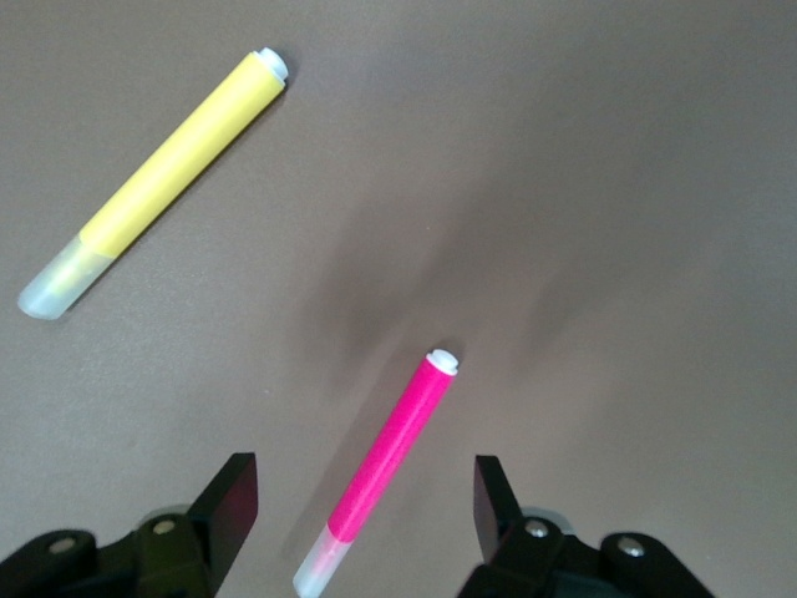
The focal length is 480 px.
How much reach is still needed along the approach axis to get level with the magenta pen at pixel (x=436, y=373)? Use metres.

The magenta pen at pixel (x=436, y=373): 0.045 metres.

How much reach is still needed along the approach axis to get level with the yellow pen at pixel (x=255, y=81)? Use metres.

The yellow pen at pixel (x=255, y=81): 0.021 metres.

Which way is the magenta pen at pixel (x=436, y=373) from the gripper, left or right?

Right.

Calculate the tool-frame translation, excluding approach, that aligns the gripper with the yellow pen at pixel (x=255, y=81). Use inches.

Move 1.6 inches left and 5.3 inches up.

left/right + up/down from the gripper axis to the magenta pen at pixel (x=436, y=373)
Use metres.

You'd move 0.026 metres right and 0.024 metres up.

